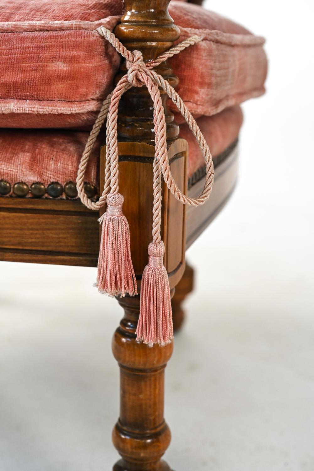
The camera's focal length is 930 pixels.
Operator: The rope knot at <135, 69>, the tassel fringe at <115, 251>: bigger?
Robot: tassel fringe
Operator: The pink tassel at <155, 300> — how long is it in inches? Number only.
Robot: 3.4
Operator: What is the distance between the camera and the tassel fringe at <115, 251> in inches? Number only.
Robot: 30.3
